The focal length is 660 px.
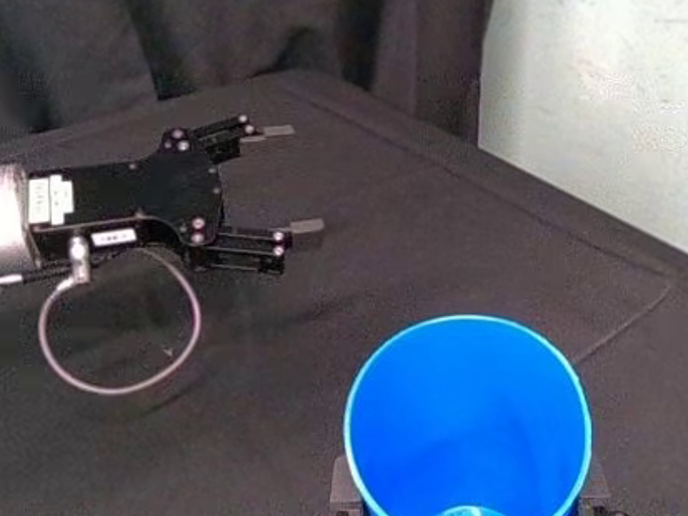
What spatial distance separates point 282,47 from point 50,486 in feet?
2.012

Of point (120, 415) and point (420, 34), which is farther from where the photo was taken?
point (420, 34)

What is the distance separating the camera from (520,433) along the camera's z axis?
18.1 centimetres

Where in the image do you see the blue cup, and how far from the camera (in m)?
[468,460], 0.197 m

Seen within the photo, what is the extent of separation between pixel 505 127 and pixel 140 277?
66.4cm

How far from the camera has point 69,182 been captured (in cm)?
36.9

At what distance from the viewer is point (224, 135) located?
1.346ft

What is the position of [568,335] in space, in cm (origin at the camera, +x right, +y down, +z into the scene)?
(15.1, 5.2, 42.6)

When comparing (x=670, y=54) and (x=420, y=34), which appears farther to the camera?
(x=420, y=34)

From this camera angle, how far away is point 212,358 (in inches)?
17.39

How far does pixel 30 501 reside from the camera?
0.365 m

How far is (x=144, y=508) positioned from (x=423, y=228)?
11.80 inches

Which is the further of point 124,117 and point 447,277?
point 124,117

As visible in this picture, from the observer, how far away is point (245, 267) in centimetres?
37.1

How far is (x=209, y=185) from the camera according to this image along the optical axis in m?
0.376

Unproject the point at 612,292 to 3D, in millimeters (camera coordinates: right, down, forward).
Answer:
(194, 25, 457)

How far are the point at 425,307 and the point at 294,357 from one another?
99 mm

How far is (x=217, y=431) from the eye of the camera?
39.1 centimetres
